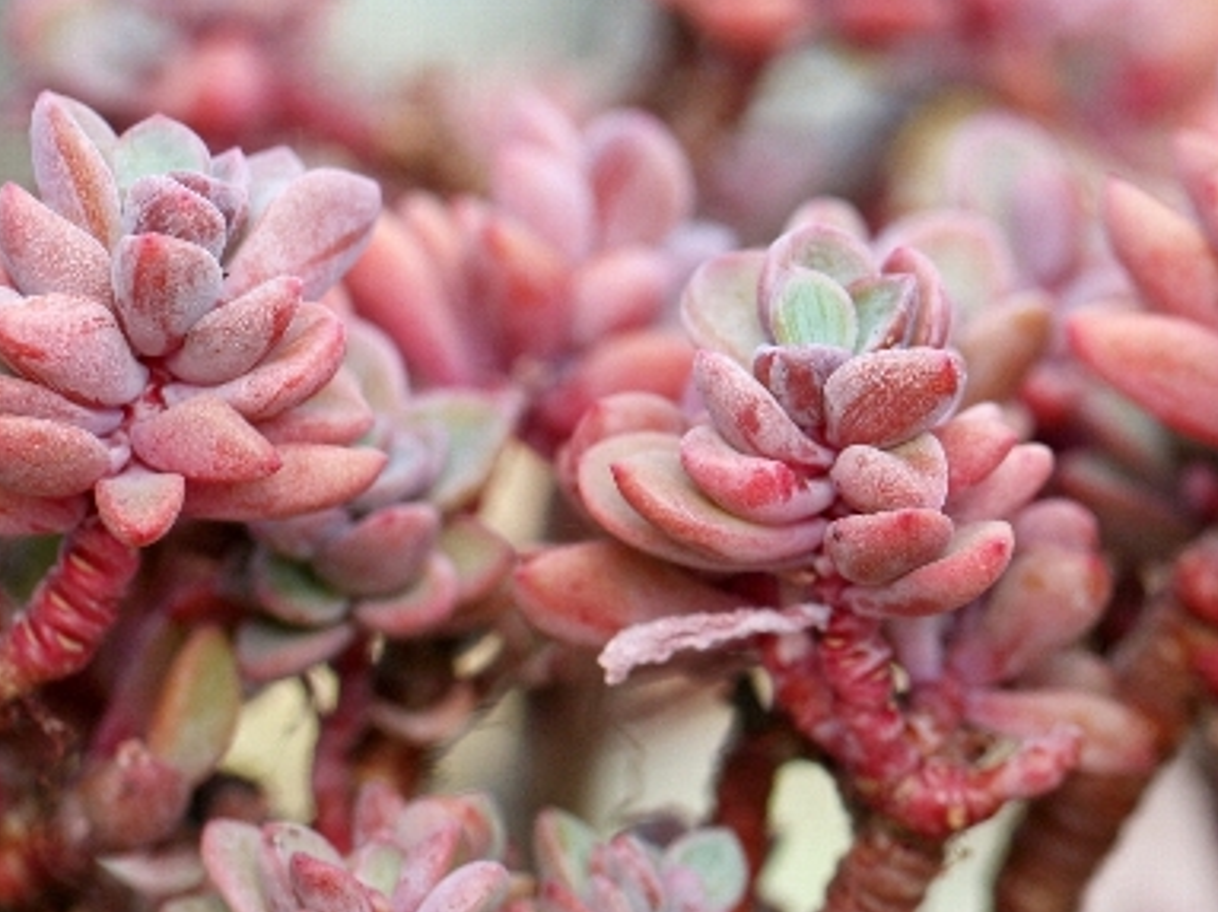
depth of the tall rosette stalk at (822,503)
(in millimeters) 159mm
From this vantage point, how far off is the surface at (449,513) in millimeters? 175mm
Find the distance between the surface at (726,316) and the camera. (in millimeters) 165mm
What's the depth to the surface at (1133,478) in millimeters? 187mm
